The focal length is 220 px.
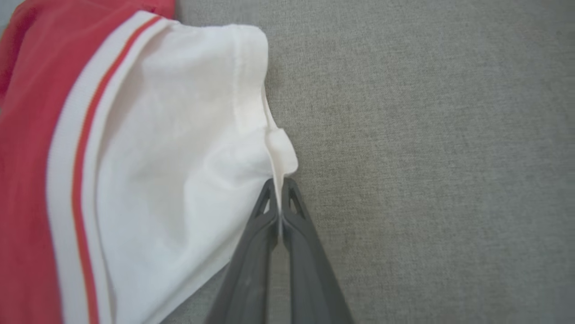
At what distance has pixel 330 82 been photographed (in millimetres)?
130

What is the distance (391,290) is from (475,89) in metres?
0.111

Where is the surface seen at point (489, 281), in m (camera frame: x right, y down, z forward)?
(0.087, 0.052, 0.090)

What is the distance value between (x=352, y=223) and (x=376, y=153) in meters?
0.037

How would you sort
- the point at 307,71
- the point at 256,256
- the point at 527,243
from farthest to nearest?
the point at 307,71 → the point at 527,243 → the point at 256,256

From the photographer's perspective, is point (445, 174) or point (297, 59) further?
point (297, 59)

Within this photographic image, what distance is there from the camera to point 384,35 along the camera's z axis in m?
0.137

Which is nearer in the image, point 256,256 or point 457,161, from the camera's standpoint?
point 256,256

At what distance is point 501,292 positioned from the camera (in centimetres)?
8.7

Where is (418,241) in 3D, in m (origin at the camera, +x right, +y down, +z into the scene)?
(0.059, 0.037, 0.098)

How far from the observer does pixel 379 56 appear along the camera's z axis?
0.132 metres

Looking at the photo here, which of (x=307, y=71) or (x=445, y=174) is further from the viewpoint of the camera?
(x=307, y=71)

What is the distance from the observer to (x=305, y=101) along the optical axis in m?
0.128

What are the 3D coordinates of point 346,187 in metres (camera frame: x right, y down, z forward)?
(0.030, 0.014, 0.109)

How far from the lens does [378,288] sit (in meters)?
0.096

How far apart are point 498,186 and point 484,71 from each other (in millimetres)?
65

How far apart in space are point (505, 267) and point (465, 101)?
0.081 metres

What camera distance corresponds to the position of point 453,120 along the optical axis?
0.362 ft

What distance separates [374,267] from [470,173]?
0.207ft

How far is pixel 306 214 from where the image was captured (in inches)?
3.05

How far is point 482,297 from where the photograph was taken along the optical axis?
0.088 meters

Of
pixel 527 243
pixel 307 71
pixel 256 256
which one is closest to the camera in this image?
pixel 256 256

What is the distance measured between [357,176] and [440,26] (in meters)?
0.112
